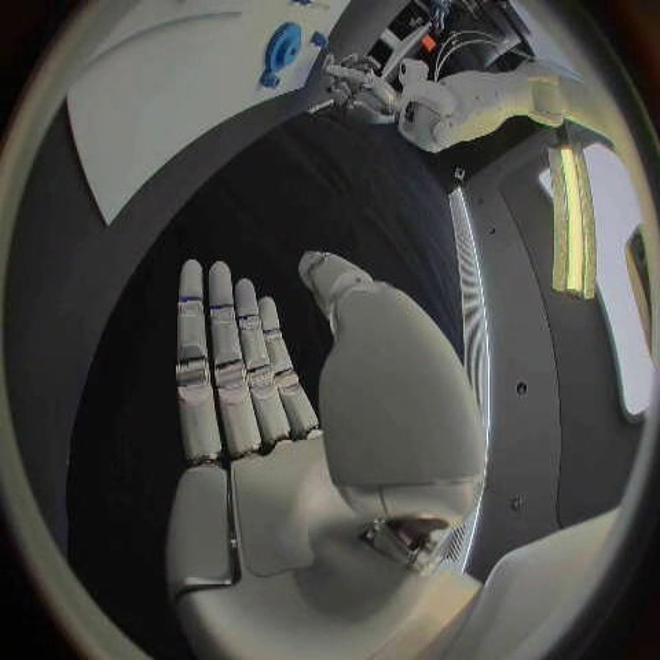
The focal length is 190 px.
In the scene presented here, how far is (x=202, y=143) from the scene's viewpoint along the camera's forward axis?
6.06 inches
